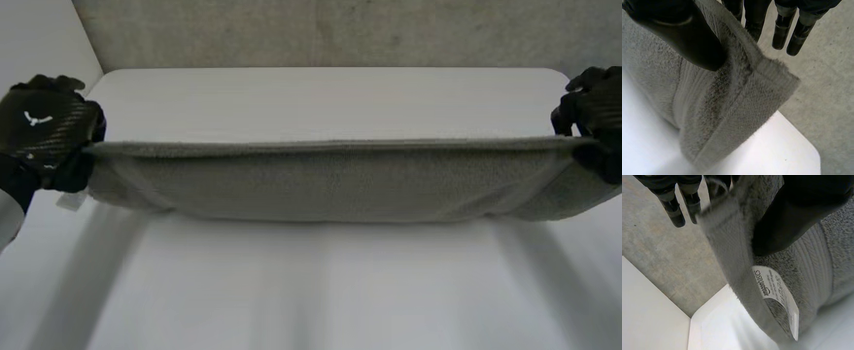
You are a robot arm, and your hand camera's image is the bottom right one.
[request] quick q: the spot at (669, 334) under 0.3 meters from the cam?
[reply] No.
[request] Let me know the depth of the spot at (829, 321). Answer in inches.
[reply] Estimated at 9.9 inches.
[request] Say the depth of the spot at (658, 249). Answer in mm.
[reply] 637 millimeters, roughly.
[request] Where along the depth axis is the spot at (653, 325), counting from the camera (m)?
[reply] 0.454 meters, roughly.
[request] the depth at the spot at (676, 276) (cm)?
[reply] Depth: 67.3 centimeters.
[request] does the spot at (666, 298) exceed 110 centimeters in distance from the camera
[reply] No.
